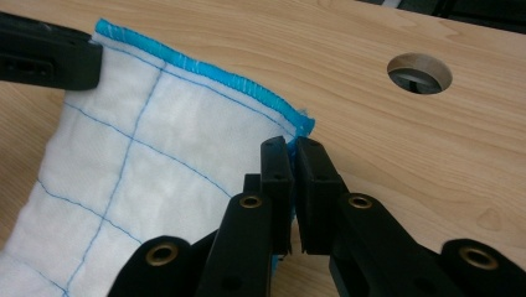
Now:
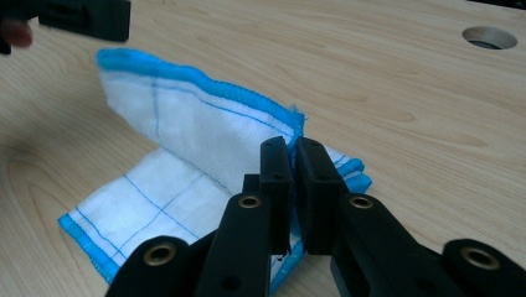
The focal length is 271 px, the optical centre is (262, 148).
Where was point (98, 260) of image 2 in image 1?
out of view
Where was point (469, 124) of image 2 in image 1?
hidden
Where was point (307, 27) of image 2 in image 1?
hidden
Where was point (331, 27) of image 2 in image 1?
[225, 67]
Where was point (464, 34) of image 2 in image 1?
[391, 64]
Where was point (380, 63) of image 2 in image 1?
hidden
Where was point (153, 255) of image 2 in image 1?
on the gripper
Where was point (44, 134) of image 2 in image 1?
out of view
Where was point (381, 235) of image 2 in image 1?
on the gripper
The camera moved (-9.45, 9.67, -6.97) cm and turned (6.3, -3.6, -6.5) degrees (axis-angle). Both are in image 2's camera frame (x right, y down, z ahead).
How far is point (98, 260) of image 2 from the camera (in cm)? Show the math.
Match in image 1: out of view, so can't triangulate
Depth ≈ 16.1 cm
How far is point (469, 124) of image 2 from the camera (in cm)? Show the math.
Match in image 1: hidden, so can't triangulate
Depth ≈ 21.2 cm
